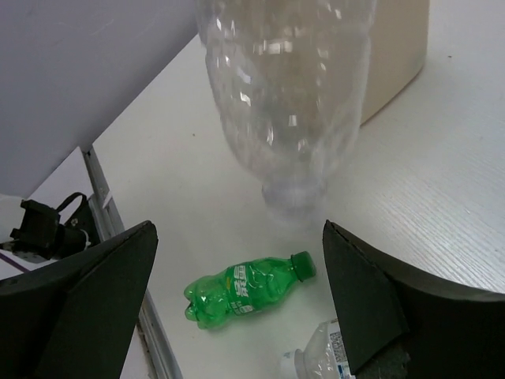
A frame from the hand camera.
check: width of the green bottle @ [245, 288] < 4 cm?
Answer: nope
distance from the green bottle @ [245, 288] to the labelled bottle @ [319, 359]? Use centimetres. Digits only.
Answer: 10.3
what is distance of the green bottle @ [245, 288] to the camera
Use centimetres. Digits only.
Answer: 33.7
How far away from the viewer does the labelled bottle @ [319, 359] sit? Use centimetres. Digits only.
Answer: 27.4
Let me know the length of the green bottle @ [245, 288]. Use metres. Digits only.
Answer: 0.164
